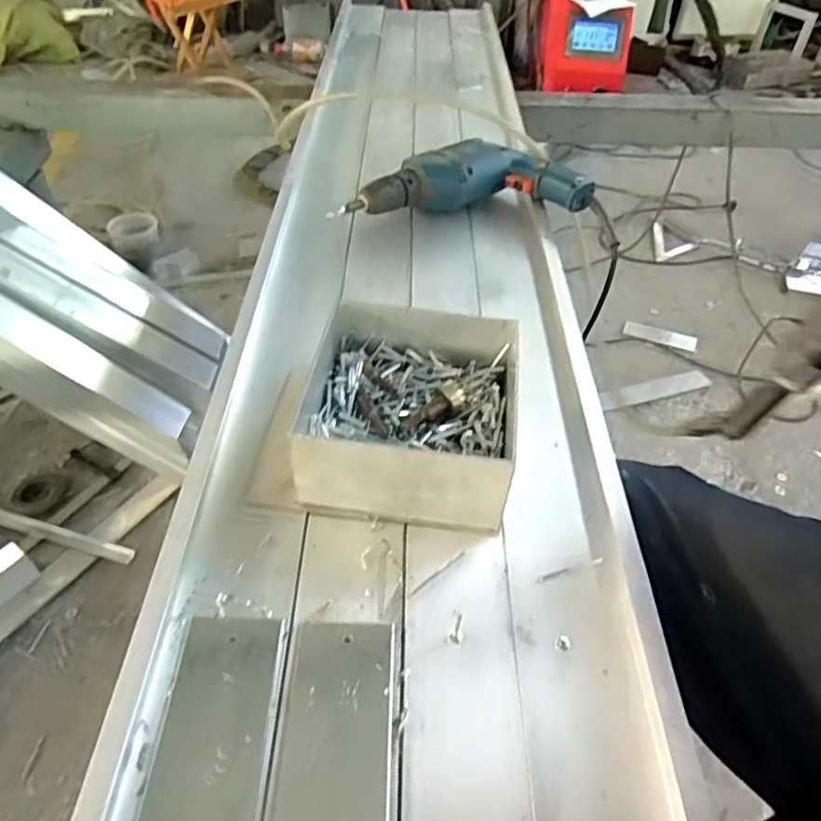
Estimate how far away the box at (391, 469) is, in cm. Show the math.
Opposite edges: (293, 426), (517, 426)
Actual size ~ 17.3 cm
Size in the image = 517 - 293 = 224 px
Focal length ~ 630 px
Depth = focal length * actual size / size in the image = 630 * 17.3 / 224 = 48.7 cm
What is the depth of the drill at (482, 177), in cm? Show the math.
Opposite edges: (358, 190), (596, 187)
Actual size ~ 28.5 cm
Size in the image = sqrt((596 - 358)**2 + (190 - 187)**2) = 238 px
Depth = focal length * actual size / size in the image = 630 * 28.5 / 238 = 75.4 cm
